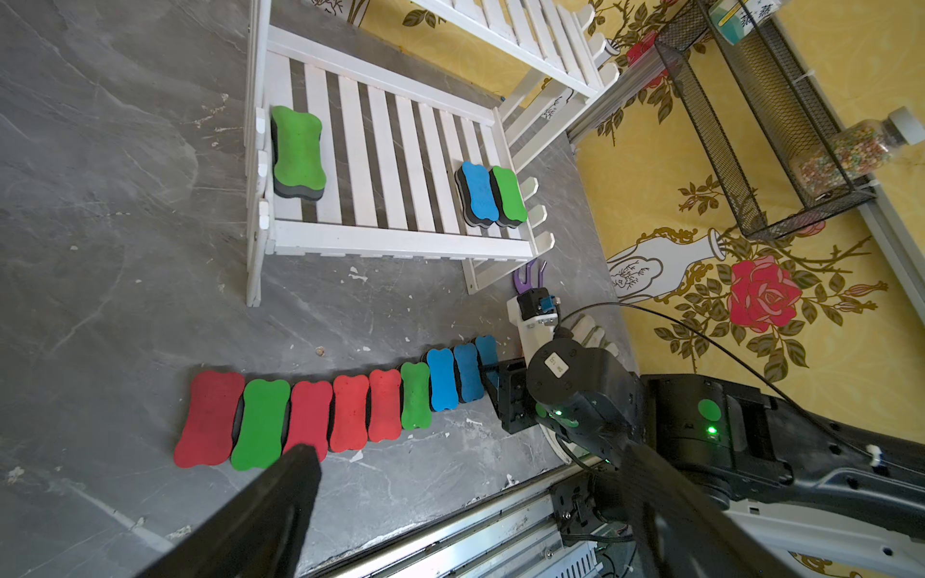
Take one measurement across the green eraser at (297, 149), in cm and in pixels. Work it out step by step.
Actual span ≈ 7.1 cm
Opposite edges: (296, 111), (300, 197)
Apparent span = √((300 - 296)² + (197 - 111)²) = 86 px
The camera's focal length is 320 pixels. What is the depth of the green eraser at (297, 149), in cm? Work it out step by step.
Distance = focal length · actual span / apparent span = 320 · 7.1 / 86 = 26.4 cm
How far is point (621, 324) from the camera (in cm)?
72.1
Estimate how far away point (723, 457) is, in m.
0.223
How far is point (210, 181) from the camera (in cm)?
35.3
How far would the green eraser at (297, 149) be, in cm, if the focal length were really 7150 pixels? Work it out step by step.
Distance = focal length · actual span / apparent span = 7150 · 7.1 / 86 = 590.3 cm
